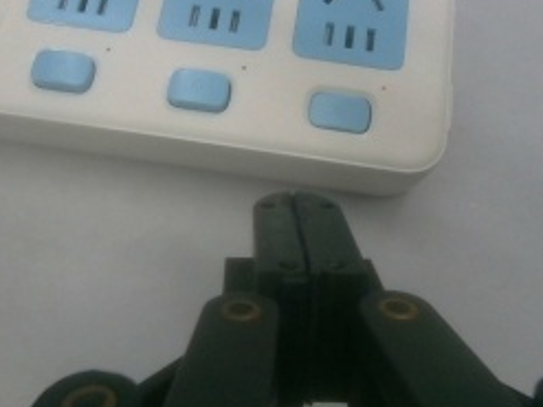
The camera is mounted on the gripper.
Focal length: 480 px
measured depth of the spot at pixel (431, 251) (centimetres) = 16.4
the spot at pixel (91, 130) range from camera (centimetres) = 14.2
the spot at pixel (513, 150) vs the spot at pixel (220, 157) nearer = spot at pixel (220, 157)
estimated depth of the spot at pixel (414, 29) (centimetres) = 15.0
Distance (the spot at pixel (220, 157), the spot at pixel (513, 150)) (centimetres) = 10.5
distance from the spot at pixel (431, 251) to the spot at pixel (420, 258) (centimetres) = 0.4
camera depth of the spot at pixel (458, 188) (centimetres) = 16.9
